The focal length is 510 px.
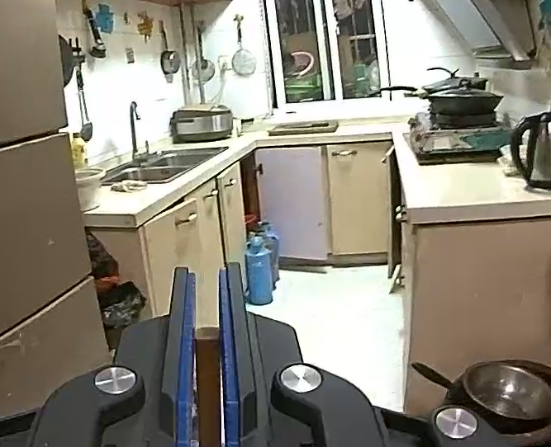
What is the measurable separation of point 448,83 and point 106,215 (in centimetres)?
145.4

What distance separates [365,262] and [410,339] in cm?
148.7

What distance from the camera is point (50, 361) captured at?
3.211 ft

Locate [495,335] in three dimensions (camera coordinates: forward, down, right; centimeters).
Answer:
(139.1, 34.5, 65.3)

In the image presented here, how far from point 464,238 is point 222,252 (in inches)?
46.66

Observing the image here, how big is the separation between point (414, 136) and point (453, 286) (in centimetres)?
83.3

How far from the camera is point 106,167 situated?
215.7 cm

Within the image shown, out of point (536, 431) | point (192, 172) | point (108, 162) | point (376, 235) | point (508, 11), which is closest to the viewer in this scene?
point (536, 431)

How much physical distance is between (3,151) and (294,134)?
6.965ft

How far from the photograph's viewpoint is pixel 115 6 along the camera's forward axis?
231.9 centimetres

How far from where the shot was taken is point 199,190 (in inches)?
78.35

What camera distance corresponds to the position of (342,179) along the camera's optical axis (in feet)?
9.065

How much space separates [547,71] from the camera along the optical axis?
60.40 inches

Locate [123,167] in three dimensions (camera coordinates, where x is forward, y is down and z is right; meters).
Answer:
(2.217, -0.248, -0.682)

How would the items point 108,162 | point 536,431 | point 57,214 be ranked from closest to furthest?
point 57,214, point 536,431, point 108,162

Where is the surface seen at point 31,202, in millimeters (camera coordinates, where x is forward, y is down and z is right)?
(929, -32, -479)

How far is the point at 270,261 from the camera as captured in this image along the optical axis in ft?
8.617

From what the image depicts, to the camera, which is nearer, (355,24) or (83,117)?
(83,117)

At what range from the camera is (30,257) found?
92.7 centimetres

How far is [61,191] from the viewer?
101.9cm

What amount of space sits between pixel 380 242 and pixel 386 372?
1048 millimetres

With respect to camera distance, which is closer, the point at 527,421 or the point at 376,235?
the point at 527,421

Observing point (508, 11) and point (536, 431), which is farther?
point (508, 11)
